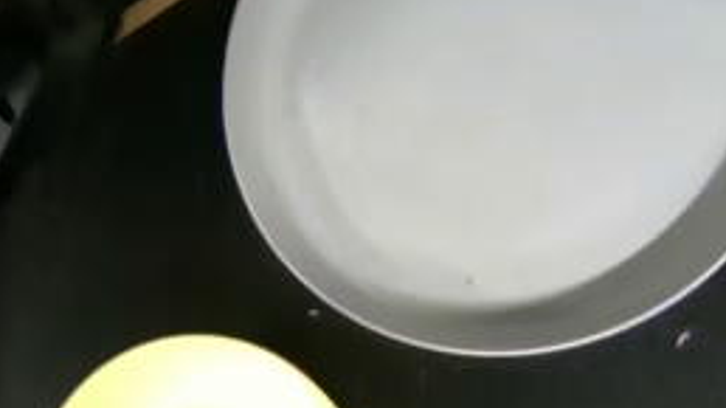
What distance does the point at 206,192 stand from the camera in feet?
1.126

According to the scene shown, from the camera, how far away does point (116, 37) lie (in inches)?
14.28

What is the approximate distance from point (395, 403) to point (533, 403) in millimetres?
46

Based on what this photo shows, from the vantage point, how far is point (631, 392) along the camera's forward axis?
0.296 m

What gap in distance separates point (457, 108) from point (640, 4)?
0.218 feet

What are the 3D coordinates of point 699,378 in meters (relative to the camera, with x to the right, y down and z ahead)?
(0.104, 0.055, 0.292)

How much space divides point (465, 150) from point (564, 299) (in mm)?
60

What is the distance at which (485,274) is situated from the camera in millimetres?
311

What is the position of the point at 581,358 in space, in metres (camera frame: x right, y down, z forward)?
(0.070, 0.051, 0.300)

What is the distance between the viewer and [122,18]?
0.364 metres

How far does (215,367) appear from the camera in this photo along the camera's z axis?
0.298 m

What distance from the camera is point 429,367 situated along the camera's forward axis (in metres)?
0.312

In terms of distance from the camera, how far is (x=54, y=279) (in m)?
0.352

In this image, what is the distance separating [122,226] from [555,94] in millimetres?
167

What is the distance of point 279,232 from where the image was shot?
316 mm

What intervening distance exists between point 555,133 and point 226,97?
4.44 inches

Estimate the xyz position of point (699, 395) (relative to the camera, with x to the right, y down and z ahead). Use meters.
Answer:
(0.104, 0.060, 0.291)
